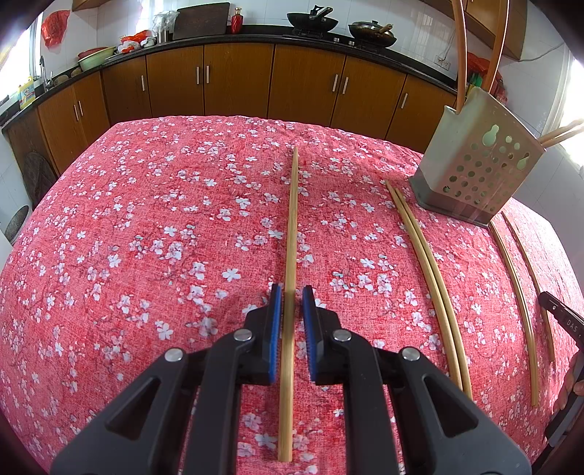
The single chopstick near (292,227) has a depth from the camera of 16.0 cm.
Of the two, the point at (183,159) and the point at (388,292), the one nearest the camera is the point at (388,292).
As far as I can tell, the red flowered tablecloth near (120,234) is 13.5 cm from the camera.
The range from the camera to the point at (141,303) is 10.9 cm.
The estimated distance from the single chopstick near (292,227) to the red flowered tablecloth near (120,234) is 13.3 cm.
The 3D distance between the point at (342,293) and the point at (125,216) comes to 17.6 cm.
The image puts the point at (342,293) at a depth of 13.5 cm.
The depth of the point at (284,350) is 10.6 cm.
